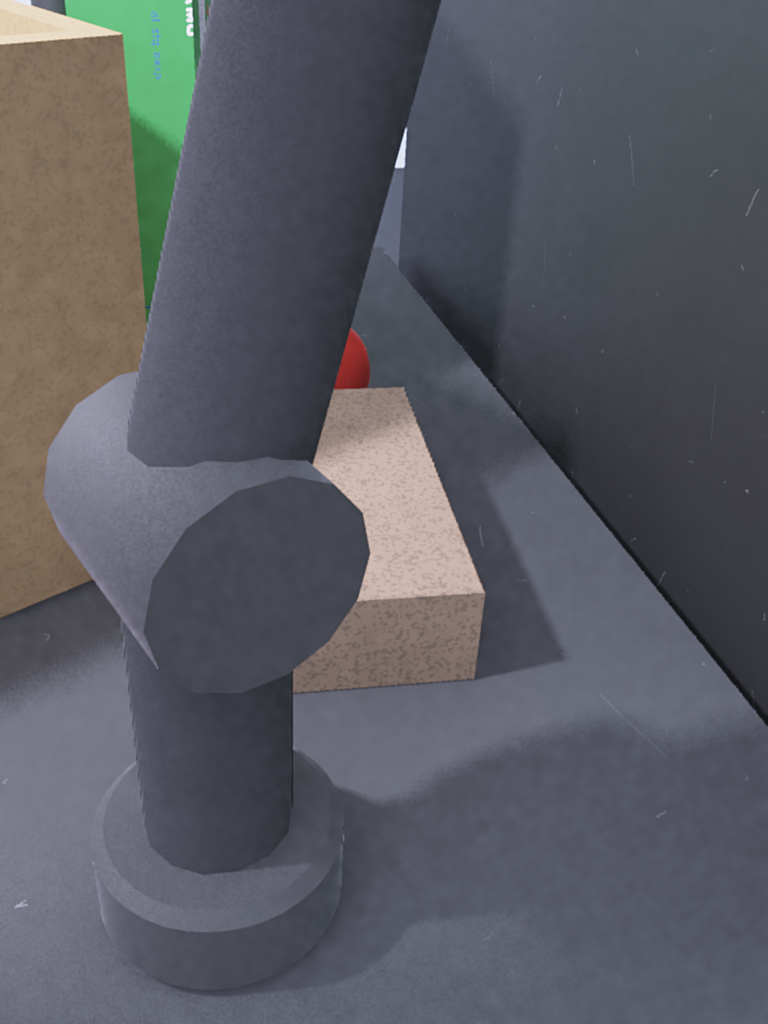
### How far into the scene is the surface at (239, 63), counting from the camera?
7.9 inches

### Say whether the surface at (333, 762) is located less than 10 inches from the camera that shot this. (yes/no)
no

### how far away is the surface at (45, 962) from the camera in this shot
12.3 inches

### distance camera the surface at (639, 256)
19.8 inches

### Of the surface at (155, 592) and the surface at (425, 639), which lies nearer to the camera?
the surface at (155, 592)

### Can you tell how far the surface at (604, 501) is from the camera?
22.3 inches

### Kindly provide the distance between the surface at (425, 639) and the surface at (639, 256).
8.8 inches

